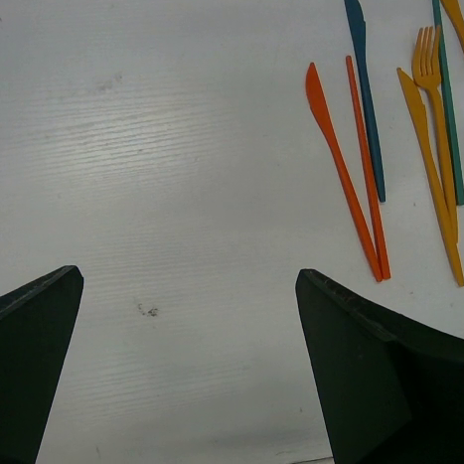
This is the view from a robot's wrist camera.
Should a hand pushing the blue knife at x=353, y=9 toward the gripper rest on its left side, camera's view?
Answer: no
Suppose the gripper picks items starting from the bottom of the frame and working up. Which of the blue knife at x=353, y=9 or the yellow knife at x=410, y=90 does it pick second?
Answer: the blue knife
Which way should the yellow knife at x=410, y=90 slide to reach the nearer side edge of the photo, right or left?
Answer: right
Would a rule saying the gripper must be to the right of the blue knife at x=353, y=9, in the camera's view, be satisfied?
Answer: no
